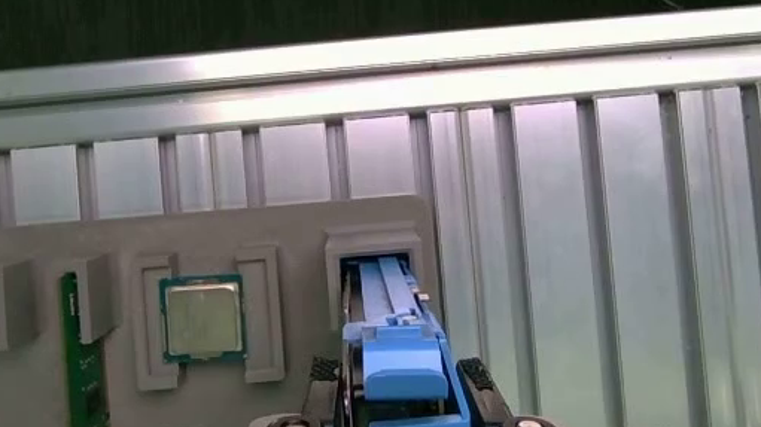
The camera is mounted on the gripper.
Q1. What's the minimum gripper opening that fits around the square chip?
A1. about 4cm

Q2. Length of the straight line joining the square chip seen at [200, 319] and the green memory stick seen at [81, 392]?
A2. about 6cm

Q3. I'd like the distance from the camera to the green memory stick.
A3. about 25cm

